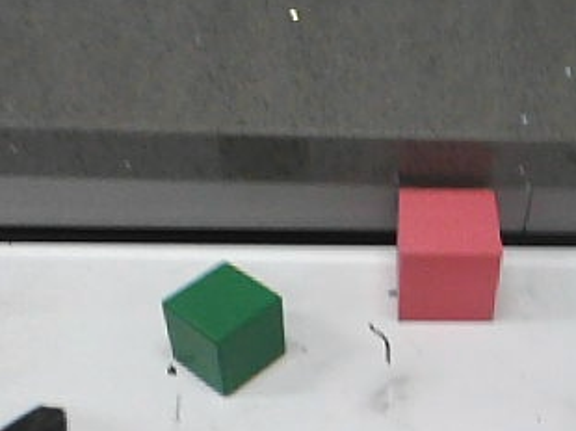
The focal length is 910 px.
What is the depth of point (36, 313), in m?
0.56
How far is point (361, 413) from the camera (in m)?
0.51
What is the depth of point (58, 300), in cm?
57.2
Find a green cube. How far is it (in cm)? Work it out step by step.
Location: (225, 327)
Edge pixels: (179, 360), (271, 290)
Span in pixels = sqrt((271 - 179)^2 + (360 - 290)^2) = 116 px
Actual span: about 6.8 cm
Distance = focal length * actual span / span in pixels = 910 * 6.8 / 116 = 53.3 cm
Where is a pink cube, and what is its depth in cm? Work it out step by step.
Location: (448, 227)
Edge pixels: (449, 190), (449, 318)
Span in pixels = 318 - 190 = 128 px
Actual span: about 7.8 cm
Distance = focal length * actual span / span in pixels = 910 * 7.8 / 128 = 55.5 cm
